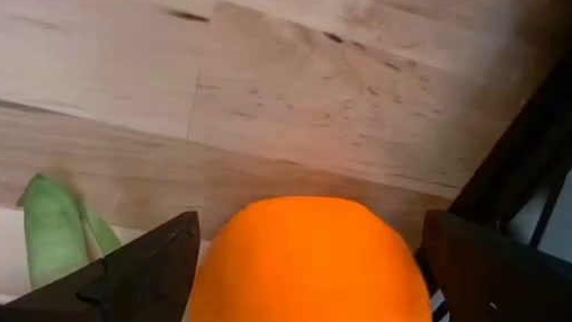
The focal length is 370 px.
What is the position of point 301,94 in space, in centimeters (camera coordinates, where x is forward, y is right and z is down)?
(11.2, 0.5, -2.1)

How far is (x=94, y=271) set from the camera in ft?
0.220

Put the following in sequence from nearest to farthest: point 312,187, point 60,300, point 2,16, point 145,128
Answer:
point 60,300 < point 2,16 < point 145,128 < point 312,187

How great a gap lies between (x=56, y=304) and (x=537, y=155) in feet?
0.440

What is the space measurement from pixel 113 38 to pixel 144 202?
0.195ft

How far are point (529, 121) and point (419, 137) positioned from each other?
36mm

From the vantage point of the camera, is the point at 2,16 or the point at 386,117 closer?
the point at 2,16

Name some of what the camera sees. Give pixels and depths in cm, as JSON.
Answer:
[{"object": "round orange toy fruit", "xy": [304, 287], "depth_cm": 9.7}]

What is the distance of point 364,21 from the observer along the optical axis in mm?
101

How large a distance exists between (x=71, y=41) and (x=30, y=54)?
12 mm

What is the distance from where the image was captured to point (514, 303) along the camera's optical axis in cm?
7.1

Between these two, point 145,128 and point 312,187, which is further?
point 312,187

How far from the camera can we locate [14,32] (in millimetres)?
93

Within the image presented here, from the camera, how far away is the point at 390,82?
113 mm

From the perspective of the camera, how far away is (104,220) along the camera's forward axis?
0.442 feet

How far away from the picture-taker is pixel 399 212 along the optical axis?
0.149 m

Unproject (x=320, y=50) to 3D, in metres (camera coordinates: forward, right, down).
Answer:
(0.105, 0.010, -0.032)

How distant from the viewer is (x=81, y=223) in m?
0.126
